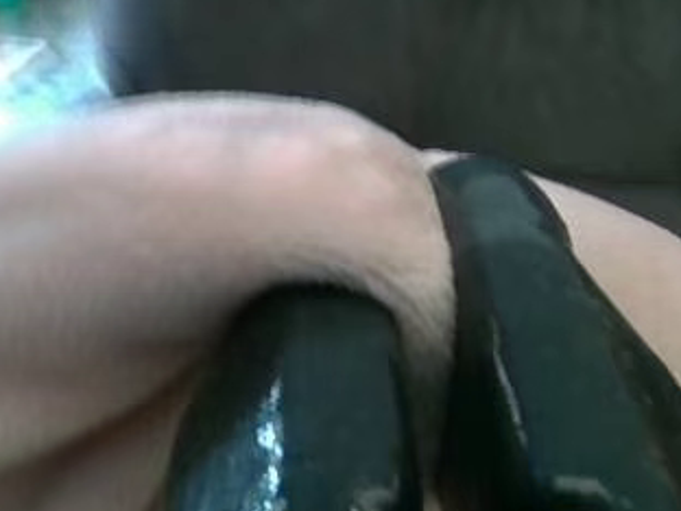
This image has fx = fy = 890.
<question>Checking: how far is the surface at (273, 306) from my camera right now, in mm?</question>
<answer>66 mm.</answer>
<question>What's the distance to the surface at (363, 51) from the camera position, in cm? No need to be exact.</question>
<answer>76 cm.</answer>
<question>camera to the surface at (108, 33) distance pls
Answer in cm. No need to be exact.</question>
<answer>80 cm.</answer>
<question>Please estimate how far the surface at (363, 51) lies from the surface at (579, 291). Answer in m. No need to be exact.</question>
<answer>0.72 m.</answer>
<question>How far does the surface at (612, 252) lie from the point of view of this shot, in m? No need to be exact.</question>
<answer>0.10 m.</answer>
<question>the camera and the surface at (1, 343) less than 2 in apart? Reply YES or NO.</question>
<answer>NO.</answer>
